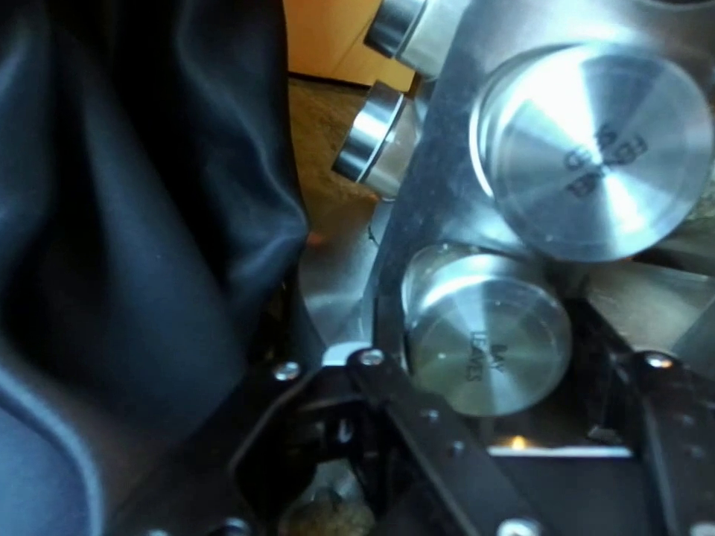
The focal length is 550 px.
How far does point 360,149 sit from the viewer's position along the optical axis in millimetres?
177

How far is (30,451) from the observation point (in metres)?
0.125

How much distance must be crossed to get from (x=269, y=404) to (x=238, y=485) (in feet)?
0.066

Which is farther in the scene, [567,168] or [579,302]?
[579,302]

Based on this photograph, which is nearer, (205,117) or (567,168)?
(567,168)

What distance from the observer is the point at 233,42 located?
0.226m

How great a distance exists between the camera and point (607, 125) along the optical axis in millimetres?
122

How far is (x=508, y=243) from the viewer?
6.07 inches

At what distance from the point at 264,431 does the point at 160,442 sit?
3.8 centimetres

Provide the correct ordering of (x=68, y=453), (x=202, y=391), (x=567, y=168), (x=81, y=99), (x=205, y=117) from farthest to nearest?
(x=205, y=117)
(x=81, y=99)
(x=202, y=391)
(x=567, y=168)
(x=68, y=453)

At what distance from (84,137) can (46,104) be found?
0.52 inches

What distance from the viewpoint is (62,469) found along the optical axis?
11.9 cm

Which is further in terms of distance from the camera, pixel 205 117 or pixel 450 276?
pixel 205 117

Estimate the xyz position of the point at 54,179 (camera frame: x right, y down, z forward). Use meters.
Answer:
(-0.084, -0.024, 0.155)

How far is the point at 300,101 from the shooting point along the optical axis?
18.85 inches

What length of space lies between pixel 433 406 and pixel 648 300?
131mm

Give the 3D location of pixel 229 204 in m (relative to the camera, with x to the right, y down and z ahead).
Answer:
(-0.056, -0.028, 0.243)

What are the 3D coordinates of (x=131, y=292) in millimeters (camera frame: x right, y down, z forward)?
(-63, 7, 156)

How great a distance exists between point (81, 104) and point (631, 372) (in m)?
0.178

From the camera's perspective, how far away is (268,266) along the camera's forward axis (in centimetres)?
21.5

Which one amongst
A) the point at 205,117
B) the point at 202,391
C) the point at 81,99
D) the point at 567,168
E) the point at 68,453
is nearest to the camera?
the point at 68,453

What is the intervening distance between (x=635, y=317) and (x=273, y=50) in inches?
7.03

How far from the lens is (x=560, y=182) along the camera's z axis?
4.97 inches
